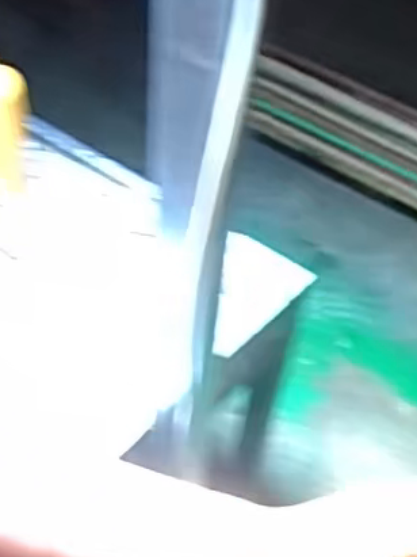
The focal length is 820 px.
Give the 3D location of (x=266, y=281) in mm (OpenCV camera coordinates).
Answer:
(69, 5, 1021)

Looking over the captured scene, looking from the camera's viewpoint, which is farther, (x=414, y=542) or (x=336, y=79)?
(x=336, y=79)

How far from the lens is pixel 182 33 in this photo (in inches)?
20.80

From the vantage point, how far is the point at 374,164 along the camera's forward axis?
2133mm

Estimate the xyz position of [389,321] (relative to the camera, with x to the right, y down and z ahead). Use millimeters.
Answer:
(433, 109, 2037)

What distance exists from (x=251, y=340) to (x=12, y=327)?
0.28 metres

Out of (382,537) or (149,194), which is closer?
(382,537)

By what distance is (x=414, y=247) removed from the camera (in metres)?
2.14

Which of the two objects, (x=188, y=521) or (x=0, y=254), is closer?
(x=188, y=521)

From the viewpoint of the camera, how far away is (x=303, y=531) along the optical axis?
16.29 inches

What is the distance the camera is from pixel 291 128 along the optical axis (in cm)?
220.8

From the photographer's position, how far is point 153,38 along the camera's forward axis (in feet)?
1.81

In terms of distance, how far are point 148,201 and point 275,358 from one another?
0.28 metres

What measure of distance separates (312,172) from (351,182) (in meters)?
0.11

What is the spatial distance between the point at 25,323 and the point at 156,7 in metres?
0.49

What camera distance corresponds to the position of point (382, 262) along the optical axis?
2119 mm

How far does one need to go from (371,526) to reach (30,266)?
708 mm

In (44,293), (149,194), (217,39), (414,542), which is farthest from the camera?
(149,194)

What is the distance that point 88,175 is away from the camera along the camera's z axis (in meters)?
1.17

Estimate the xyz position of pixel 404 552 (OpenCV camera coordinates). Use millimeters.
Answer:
(95, 132, 392)

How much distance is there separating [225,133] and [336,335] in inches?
53.53

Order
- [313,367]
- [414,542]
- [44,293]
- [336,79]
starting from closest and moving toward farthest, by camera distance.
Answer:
[414,542] → [44,293] → [313,367] → [336,79]

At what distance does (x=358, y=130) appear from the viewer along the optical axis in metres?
2.14
